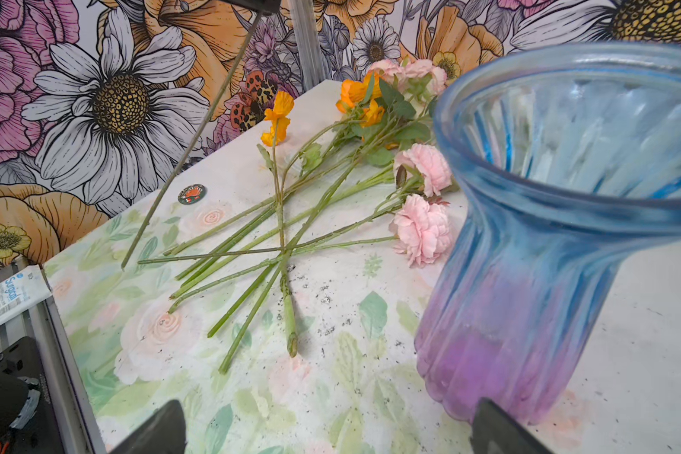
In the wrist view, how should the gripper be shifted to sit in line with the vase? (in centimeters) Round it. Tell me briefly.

Translate 12 centimeters to the right and 7 centimeters up.

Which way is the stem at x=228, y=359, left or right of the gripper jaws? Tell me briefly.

Left, that's it.

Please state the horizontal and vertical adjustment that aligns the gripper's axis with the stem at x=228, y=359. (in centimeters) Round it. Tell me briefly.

Move 10 centimeters to the left and 14 centimeters down.

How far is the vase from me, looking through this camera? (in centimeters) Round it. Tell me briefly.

Maybe 13 centimeters.

